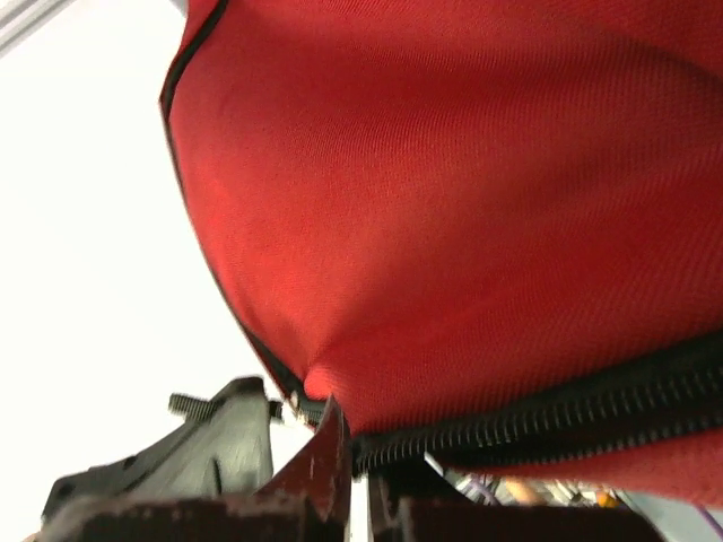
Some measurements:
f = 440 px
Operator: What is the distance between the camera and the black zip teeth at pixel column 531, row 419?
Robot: 4 inches.
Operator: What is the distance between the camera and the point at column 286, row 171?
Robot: 7 inches.
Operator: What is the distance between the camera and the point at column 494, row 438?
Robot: 4 inches.
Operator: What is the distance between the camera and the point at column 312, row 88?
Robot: 7 inches.
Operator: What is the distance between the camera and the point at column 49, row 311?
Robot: 26 inches.
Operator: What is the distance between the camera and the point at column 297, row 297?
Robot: 7 inches.
